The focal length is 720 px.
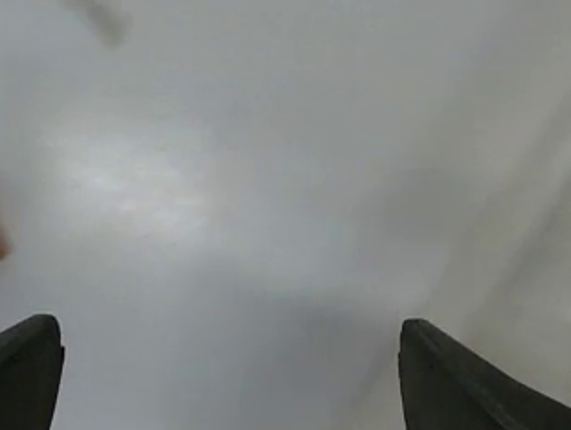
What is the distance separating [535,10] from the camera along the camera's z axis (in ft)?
0.935

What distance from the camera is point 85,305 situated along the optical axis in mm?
284

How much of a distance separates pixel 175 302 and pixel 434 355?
0.178m

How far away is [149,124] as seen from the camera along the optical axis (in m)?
0.284

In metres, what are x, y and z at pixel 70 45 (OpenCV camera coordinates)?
(-0.085, -0.067, 0.285)

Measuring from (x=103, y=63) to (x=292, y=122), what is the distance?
0.257 ft

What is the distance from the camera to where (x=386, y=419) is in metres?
0.281

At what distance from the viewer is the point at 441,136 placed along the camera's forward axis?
0.934 feet

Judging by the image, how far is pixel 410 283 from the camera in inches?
11.18

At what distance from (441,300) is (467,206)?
0.038 meters

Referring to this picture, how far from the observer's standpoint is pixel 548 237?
0.280m

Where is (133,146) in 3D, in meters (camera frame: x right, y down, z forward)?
(-0.060, -0.027, 0.284)

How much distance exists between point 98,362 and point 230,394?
0.054 m

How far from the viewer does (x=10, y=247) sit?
284mm

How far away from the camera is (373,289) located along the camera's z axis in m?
0.284

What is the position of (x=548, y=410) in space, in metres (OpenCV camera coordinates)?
(0.034, 0.026, 0.094)

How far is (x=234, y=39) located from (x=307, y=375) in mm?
135
